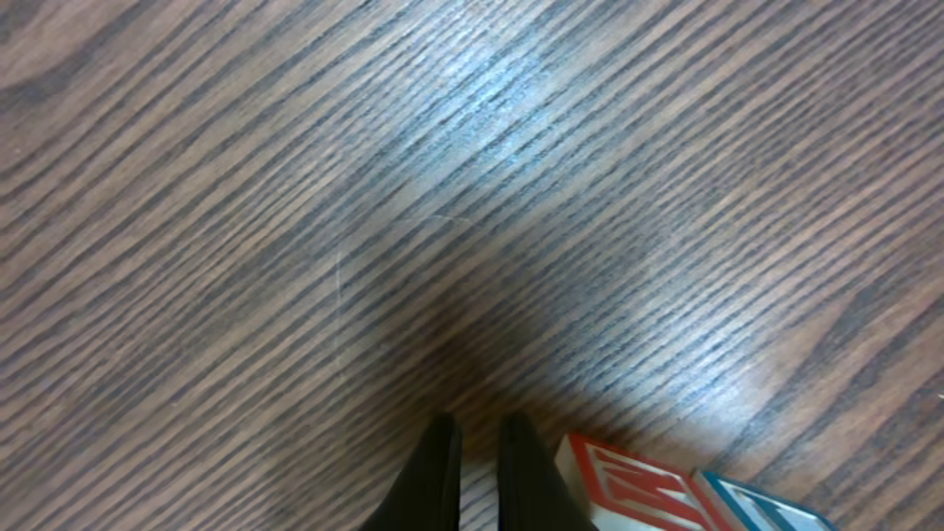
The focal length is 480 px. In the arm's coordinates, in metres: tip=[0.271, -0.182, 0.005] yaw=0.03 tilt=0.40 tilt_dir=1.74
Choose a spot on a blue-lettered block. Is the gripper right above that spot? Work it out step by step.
Blue-lettered block: pixel (755, 511)
Where the gripper would land: (473, 411)
Error right in the picture ≈ 0.060 m
Error up in the picture ≈ -0.017 m
Picture right, in the arm's axes = (cos(yaw), sin(yaw)) = (cos(0.03), sin(0.03)) = (1.000, 0.030)
Picture up, in the arm's axes = (-sin(yaw), cos(yaw)) = (-0.030, 1.000)
Move = error right × picture right + error up × picture up = 0.060 × (1.000, 0.030) + (-0.017) × (-0.030, 1.000) = (0.061, -0.015) m
New position = tip + move = (0.271, -0.182) + (0.061, -0.015) = (0.332, -0.197) m
Distance to move = √(0.061² + (-0.015)²) = 0.063 m
Lined up (within 0.02 m)? 0.063 ≥ 0.02, so no
